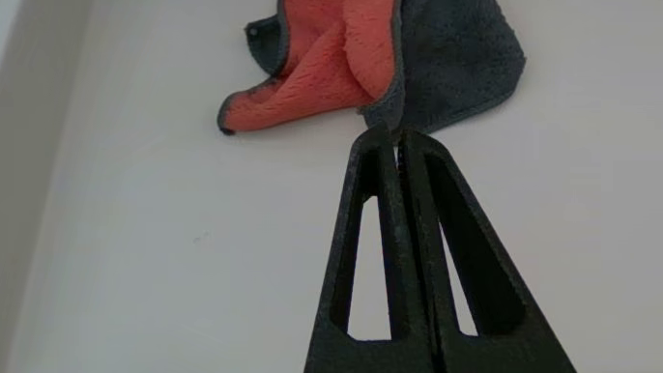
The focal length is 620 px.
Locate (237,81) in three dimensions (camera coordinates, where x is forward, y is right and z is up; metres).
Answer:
(0.334, -0.050, 0.056)

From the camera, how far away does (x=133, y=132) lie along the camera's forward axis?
1.057 feet

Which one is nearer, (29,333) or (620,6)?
(29,333)

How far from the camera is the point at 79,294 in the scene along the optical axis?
282 millimetres

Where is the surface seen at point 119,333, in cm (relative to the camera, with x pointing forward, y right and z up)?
(27.2, -9.1, -6.3)

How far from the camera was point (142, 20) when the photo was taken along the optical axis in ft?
1.183

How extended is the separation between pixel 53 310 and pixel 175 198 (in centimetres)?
7.2

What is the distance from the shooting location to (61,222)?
0.986 ft

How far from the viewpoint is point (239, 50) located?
1.130 ft

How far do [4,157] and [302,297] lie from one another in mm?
145

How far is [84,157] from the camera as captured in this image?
31.8cm

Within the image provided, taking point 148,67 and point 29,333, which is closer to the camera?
point 29,333

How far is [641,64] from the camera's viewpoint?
324 mm

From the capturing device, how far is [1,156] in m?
0.277

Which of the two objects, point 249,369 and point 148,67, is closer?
point 249,369

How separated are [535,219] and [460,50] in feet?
0.308

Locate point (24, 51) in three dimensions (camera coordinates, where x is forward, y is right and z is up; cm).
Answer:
(29.6, -14.4, 6.3)

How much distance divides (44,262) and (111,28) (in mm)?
142

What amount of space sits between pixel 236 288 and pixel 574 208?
160 mm

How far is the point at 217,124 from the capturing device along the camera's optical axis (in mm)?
311

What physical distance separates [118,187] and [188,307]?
0.243ft
